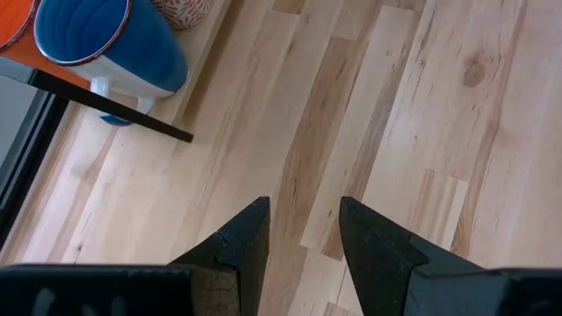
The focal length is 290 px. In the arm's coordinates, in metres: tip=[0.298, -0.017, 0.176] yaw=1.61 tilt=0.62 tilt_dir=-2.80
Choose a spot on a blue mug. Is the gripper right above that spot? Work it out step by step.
Blue mug: at (139, 71)
Spot straight below the gripper: (334, 223)
Error right in the image ≈ -0.146 m
Error up in the image ≈ 0.120 m
Image right, in the arm's axes = (cos(yaw), sin(yaw)) = (cos(1.61), sin(1.61)) = (-0.039, 0.999)
Image up, in the arm's axes = (-sin(yaw), cos(yaw)) = (-0.999, -0.039)
Move = error right · image right + error up · image up = -0.146 · (-0.039, 0.999) + 0.120 · (-0.999, -0.039) = (-0.114, -0.151) m
Goal = tip + move = (0.298, -0.017) + (-0.114, -0.151) = (0.184, -0.168) m
Distance to move = √((-0.114)² + (-0.151)²) = 0.189 m
Lined up (within 0.02 m)? 0.189 ≥ 0.02, so no
